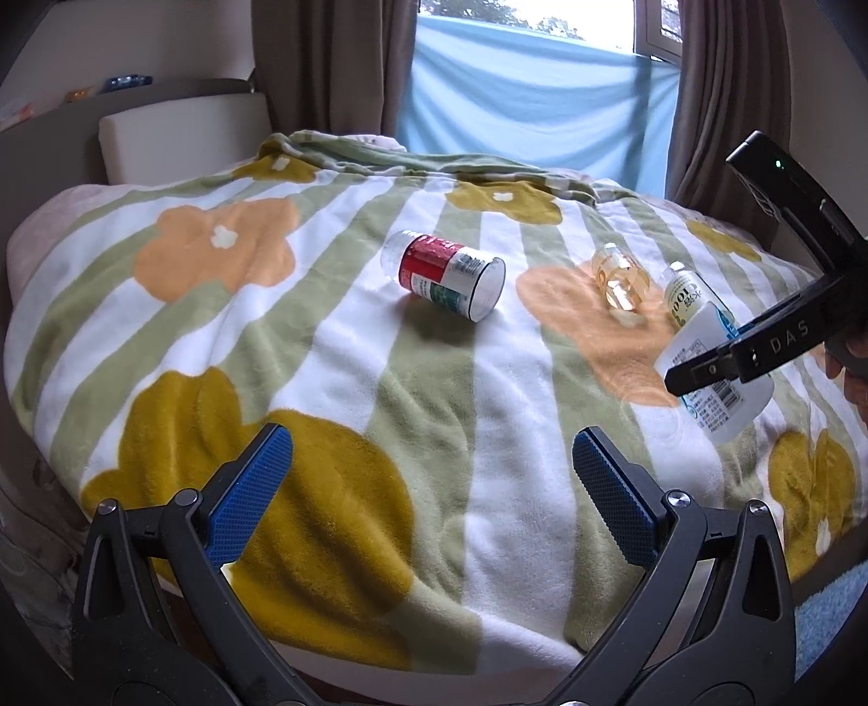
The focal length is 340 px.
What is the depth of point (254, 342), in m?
0.264
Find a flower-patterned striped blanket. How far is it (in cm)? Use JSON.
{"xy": [347, 348], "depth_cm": 27.3}
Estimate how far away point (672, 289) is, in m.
0.328
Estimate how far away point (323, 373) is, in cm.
24.8
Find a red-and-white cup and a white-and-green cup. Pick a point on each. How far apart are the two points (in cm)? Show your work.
Red-and-white cup: at (447, 276), depth ≈ 30.8 cm
White-and-green cup: at (686, 292), depth ≈ 30.4 cm
Gap across the image ≈ 27.9 cm
Depth gap = 30.8 − 30.4 = 0.4 cm
Total distance = √(gap across the image² + depth gap²) = √(27.9² + 0.4²) = 27.9 cm
